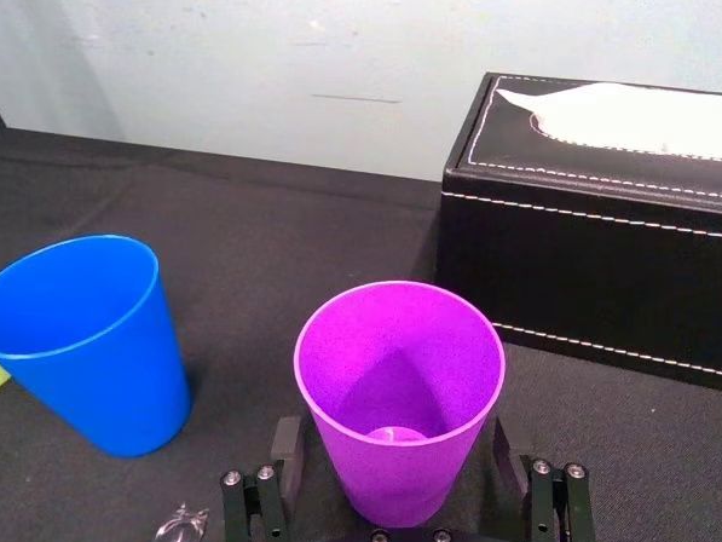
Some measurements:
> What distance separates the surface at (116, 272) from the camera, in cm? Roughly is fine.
Depth: 20 cm.
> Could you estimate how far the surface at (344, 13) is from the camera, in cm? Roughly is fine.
It's about 56 cm away.
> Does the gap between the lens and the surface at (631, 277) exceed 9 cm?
yes
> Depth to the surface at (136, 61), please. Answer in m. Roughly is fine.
I'd estimate 0.70 m.
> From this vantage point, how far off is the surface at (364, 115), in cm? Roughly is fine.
Roughly 64 cm.
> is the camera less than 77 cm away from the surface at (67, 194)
yes
